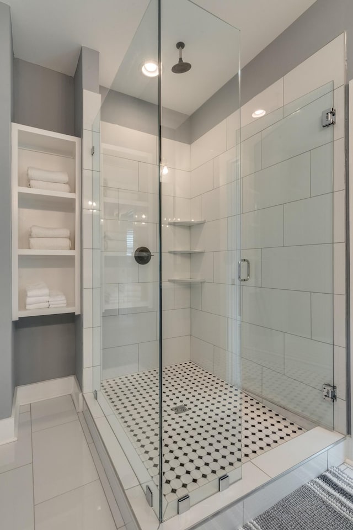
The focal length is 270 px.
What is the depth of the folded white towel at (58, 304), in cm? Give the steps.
Opposite edges: (48, 304), (66, 303)
True size ≈ 12.1 cm
Apparent size = sqrt((66 - 48)^2 + (304 - 303)^2) = 18 px
Depth = focal length * true size / apparent size = 270 * 12.1 / 18 = 181.5 cm
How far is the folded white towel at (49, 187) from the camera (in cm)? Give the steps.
Opposite edges: (28, 184), (70, 188)
True size ≈ 28.3 cm
Apparent size = sqrt((70 - 28)^2 + (188 - 184)^2) = 42 px
Depth = focal length * true size / apparent size = 270 * 28.3 / 42 = 181.9 cm
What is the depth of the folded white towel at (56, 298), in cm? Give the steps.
Opposite edges: (49, 298), (66, 299)
True size ≈ 11.8 cm
Apparent size = sqrt((66 - 49)^2 + (299 - 298)^2) = 17 px
Depth = focal length * true size / apparent size = 270 * 11.8 / 17 = 187.4 cm
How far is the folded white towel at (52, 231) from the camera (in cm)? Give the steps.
Opposite edges: (29, 232), (70, 232)
True size ≈ 27.1 cm
Apparent size = 70 - 29 = 41 px
Depth = focal length * true size / apparent size = 270 * 27.1 / 41 = 178.5 cm
